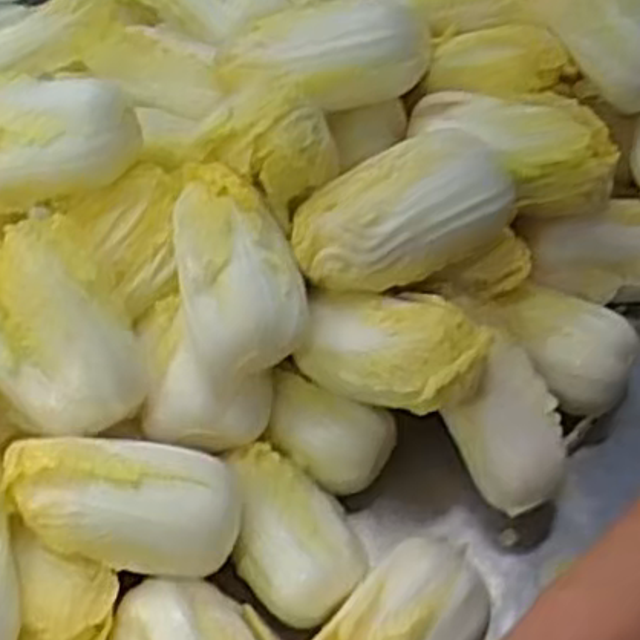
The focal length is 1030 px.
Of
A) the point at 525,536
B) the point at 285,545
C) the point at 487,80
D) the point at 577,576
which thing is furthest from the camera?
the point at 487,80

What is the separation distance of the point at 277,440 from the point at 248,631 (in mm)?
125

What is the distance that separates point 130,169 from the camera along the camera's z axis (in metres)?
0.66

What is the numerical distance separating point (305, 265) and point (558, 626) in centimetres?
30.8

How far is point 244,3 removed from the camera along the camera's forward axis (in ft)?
2.68

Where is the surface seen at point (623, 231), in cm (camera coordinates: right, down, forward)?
(22.4, -6.5, 75.3)

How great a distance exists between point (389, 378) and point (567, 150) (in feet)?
0.71

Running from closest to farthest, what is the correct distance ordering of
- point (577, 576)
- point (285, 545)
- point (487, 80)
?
point (577, 576)
point (285, 545)
point (487, 80)

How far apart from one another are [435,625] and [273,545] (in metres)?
0.11

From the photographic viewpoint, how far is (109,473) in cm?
57.3

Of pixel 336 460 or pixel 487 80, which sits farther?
pixel 487 80

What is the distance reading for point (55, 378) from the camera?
59.0 cm

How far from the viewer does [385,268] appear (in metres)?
0.63

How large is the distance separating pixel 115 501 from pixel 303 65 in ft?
1.03

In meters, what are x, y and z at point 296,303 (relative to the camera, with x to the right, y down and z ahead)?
(-0.014, -0.009, 0.606)

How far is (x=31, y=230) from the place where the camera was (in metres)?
0.59

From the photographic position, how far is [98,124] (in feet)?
2.04

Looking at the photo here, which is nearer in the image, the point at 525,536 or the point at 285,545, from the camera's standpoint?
the point at 285,545

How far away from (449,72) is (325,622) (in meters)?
0.41

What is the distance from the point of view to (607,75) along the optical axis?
2.375 ft

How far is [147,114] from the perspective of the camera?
2.467 ft

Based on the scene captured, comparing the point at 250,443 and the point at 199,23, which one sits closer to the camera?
the point at 250,443

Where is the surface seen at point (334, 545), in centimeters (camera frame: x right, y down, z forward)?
(0.9, 13.6, 61.6)
